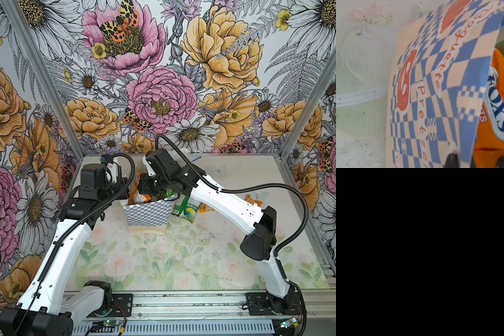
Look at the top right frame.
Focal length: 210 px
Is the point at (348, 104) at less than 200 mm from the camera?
no

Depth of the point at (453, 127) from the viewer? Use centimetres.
It's about 9.7 cm away.

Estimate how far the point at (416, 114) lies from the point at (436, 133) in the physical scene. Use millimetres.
32 mm or so.

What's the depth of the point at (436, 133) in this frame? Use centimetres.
Roughly 11.5 cm.

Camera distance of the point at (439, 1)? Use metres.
0.467 m or so.

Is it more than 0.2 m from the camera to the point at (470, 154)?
no

